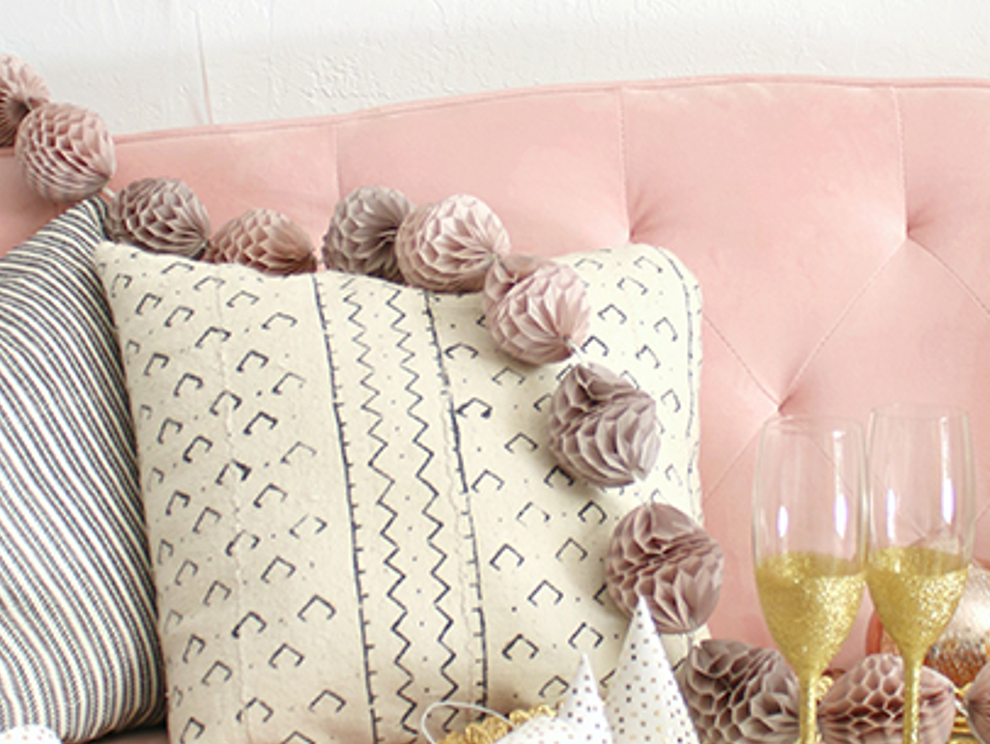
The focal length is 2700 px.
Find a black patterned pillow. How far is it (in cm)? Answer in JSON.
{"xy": [376, 498], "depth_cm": 163.4}
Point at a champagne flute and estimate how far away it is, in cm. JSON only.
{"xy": [808, 598], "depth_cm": 141.8}
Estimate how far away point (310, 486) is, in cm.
163.7
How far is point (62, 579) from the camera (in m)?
1.65
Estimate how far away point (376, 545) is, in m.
1.62
